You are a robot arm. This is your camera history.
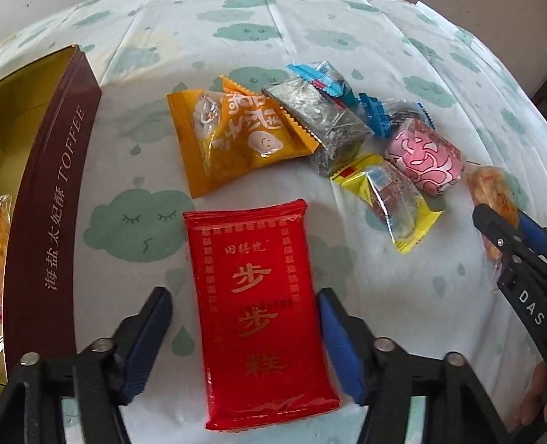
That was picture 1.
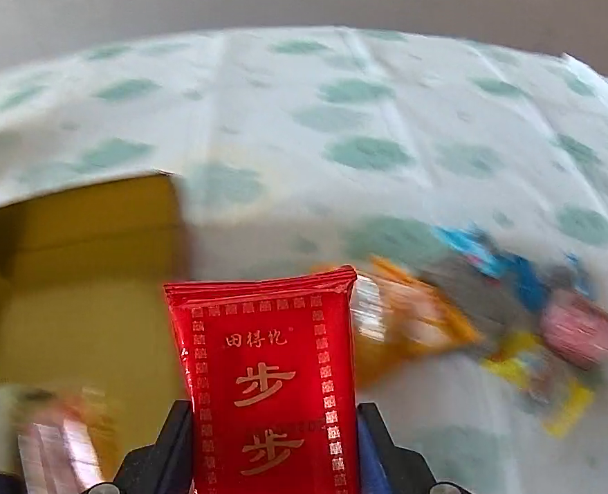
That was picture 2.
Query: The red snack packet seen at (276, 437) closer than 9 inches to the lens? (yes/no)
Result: Yes.
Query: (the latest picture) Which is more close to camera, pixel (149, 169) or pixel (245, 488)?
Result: Pixel (245, 488).
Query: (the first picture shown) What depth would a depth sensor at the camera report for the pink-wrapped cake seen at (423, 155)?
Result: Around 5.4 inches.
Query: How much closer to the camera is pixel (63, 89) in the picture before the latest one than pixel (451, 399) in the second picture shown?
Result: 3.8 inches.
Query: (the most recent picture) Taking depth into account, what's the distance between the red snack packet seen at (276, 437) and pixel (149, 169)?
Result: Around 10.4 inches.
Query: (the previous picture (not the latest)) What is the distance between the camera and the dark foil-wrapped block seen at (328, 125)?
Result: Around 5.4 inches.
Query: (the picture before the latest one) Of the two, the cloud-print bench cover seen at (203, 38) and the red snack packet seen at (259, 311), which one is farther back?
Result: The cloud-print bench cover.
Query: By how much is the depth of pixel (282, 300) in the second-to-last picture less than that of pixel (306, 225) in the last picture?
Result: 6.6 inches.
